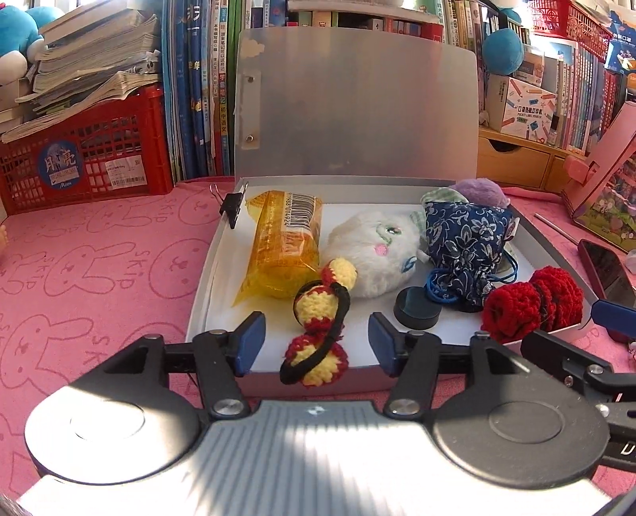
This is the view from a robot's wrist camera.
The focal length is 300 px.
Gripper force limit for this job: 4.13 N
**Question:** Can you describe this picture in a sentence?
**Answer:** A gripper faces an open box of small soft items and a packet on a pink cloth, with books and red baskets behind.

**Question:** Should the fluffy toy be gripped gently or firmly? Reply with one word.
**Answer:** Gently

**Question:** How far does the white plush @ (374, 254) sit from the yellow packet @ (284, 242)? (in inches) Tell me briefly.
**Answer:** Just about 2.4 inches.

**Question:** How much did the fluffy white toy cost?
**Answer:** The photo can't show what the toy cost.

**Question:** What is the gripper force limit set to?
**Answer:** 4.13 N

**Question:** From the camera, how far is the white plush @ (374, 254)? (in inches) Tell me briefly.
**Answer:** 7.8 inches or so.

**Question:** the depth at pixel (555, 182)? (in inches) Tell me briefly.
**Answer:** I'd estimate 16.3 inches.

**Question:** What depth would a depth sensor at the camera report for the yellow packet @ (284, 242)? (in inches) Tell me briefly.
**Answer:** Maybe 7.5 inches.

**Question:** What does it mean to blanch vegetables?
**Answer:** Boil briefly, then cool in ice water

